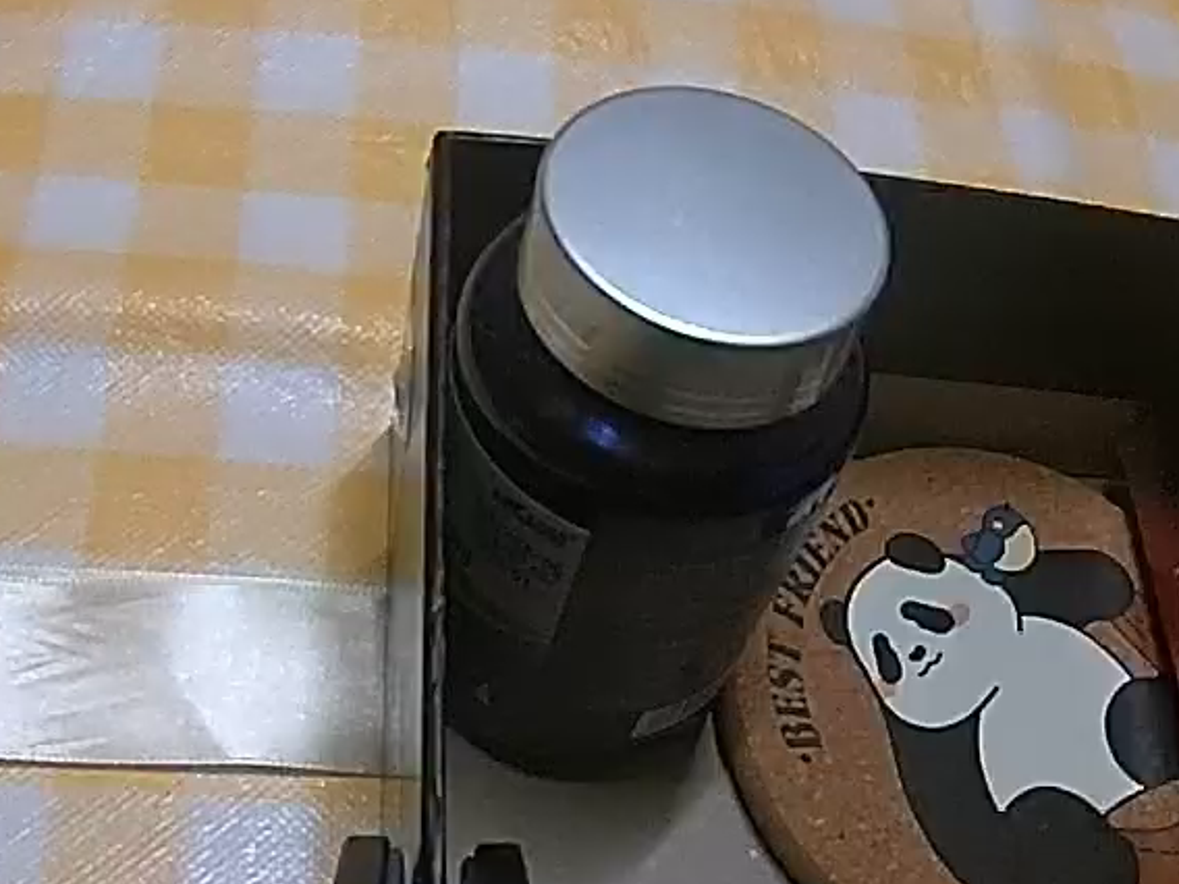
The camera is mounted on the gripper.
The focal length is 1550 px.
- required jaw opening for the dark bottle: 4.7 cm.
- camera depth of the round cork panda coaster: 23.7 cm.
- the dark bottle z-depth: 16.2 cm.
